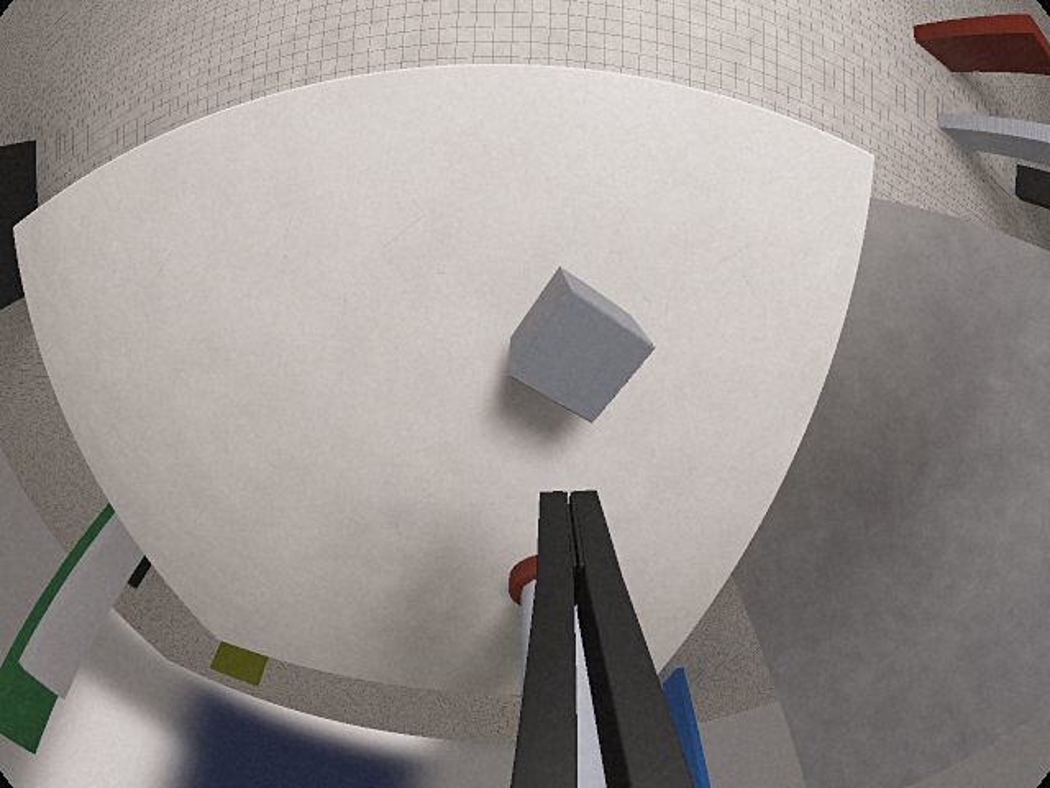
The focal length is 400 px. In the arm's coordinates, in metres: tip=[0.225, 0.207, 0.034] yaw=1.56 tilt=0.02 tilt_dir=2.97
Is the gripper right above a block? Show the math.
Block: at (576, 347)
Spot straight below the gripper: (546, 365)
Offset right in the picture ≈ 0.016 m
Offset up in the picture ≈ 0.011 m
Picture right, in the arm's axes = (cos(yaw), sin(yaw)) = (cos(1.56), sin(1.56)) = (0.011, 1.000)
Picture up, in the arm's axes = (-sin(yaw), cos(yaw)) = (-1.000, 0.011)
Move = offset right × picture right + offset up × picture up = 0.016 × (0.011, 1.000) + 0.011 × (-1.000, 0.011) = (-0.011, 0.016) m
New position = tip + move = (0.225, 0.207) + (-0.011, 0.016) = (0.214, 0.223) m
Distance to move = √((-0.011)² + 0.016²) = 0.019 m
Lined up (within 0.02 m)? 0.019 < 0.02, so yes
